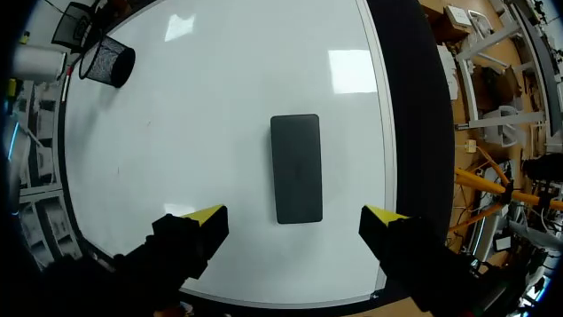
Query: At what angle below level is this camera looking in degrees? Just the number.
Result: 83
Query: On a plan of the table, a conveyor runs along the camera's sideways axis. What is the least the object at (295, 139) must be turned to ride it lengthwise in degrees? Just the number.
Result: 87
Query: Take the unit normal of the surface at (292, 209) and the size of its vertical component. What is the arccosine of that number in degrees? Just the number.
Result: 1
